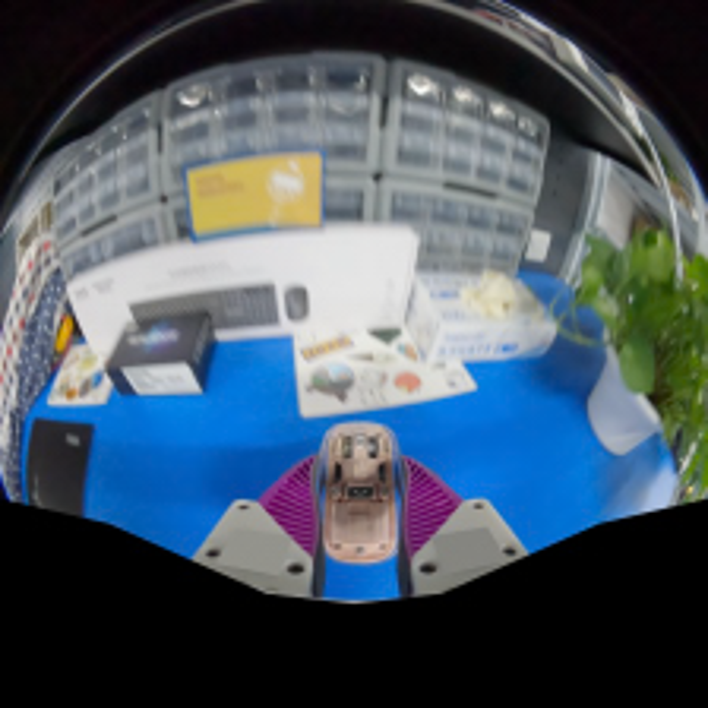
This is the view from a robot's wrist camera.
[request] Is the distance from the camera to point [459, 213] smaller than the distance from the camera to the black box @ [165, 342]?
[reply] no
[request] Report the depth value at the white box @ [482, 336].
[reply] That's 32.4 cm.
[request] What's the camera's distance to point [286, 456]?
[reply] Its depth is about 24.5 cm.
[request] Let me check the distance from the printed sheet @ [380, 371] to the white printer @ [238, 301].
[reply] Looks like 19.8 cm.
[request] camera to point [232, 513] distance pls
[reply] It's roughly 8.7 cm from the lens.
